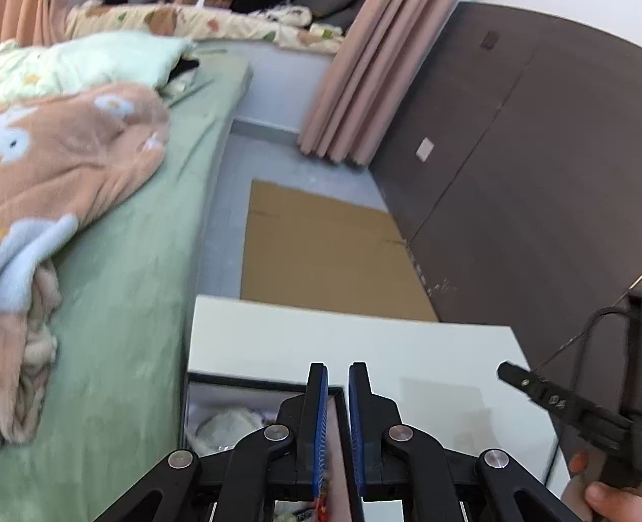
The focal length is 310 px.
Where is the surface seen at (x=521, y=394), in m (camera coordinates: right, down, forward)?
(0.263, 0.169, 0.318)

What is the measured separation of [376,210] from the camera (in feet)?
4.760

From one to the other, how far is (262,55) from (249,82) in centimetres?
15.5

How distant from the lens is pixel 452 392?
0.293 meters

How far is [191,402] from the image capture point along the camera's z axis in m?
0.181

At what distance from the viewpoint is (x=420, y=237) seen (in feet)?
3.994

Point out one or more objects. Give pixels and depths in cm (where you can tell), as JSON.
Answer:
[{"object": "open black jewelry box", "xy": [192, 395]}, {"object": "peach blanket", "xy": [30, 192]}, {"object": "dark panelled wall", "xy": [561, 167], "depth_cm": 64.1}, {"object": "green sheet", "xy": [121, 294], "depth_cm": 24.2}]

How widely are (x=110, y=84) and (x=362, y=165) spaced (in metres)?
1.412

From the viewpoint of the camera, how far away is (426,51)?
1.217 m

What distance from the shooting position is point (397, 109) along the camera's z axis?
1.448m

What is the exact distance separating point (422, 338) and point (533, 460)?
0.218m

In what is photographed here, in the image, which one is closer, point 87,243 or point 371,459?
point 371,459

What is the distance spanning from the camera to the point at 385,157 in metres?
1.608

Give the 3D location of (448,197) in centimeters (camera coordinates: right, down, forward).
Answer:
(47.6, -24.8, 109.5)

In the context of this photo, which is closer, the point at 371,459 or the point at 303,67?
the point at 371,459

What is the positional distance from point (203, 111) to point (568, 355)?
1.015 m

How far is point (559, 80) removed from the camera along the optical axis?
62.6cm
